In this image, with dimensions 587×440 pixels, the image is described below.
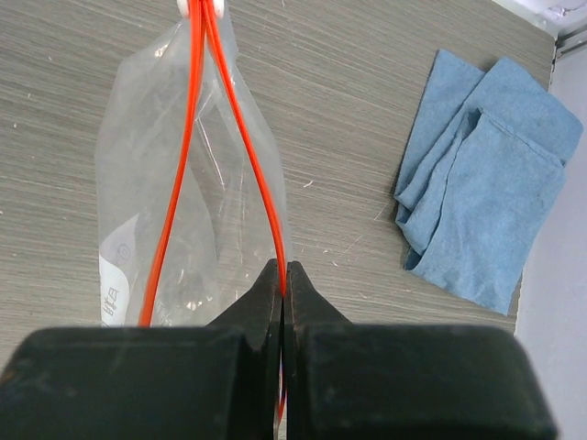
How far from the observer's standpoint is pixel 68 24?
0.992 feet

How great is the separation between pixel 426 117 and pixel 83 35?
0.36 meters

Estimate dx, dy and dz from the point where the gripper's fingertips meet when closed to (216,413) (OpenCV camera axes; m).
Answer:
(-0.005, 0.000, -0.116)

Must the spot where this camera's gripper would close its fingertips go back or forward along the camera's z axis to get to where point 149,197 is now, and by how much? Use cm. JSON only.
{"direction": "forward", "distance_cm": 16.8}

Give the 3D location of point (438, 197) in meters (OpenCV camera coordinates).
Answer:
(0.166, -0.030, 0.398)

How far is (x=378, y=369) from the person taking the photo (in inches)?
1.26

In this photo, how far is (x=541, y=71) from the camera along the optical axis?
0.51m

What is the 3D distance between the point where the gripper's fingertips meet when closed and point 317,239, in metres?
0.23

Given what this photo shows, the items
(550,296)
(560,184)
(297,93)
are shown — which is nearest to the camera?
(297,93)

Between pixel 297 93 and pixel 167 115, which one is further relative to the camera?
pixel 297 93

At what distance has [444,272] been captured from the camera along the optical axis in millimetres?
405

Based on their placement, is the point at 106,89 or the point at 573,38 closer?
the point at 106,89

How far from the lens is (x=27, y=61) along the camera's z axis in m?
0.29

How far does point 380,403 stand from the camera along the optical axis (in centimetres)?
3.0

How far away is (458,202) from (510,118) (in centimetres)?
13.0

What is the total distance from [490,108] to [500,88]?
0.04 metres

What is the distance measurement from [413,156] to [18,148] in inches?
15.10

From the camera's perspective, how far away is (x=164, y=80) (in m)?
0.32

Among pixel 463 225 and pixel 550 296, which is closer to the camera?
pixel 463 225

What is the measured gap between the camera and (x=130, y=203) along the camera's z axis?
12.32 inches

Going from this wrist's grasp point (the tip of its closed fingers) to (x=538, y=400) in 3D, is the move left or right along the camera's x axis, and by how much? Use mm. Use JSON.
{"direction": "right", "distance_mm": 24}

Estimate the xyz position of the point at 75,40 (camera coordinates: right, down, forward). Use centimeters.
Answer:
(-18.2, -15.7, 30.4)

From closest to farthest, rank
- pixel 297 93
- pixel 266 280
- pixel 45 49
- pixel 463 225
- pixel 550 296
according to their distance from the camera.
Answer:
pixel 266 280 < pixel 45 49 < pixel 297 93 < pixel 463 225 < pixel 550 296

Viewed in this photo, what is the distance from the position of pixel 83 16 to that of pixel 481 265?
0.47 metres

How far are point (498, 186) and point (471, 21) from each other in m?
0.22

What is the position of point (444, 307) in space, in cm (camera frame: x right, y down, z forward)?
(18.9, 10.1, 43.6)

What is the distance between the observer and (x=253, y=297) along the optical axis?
0.10 metres
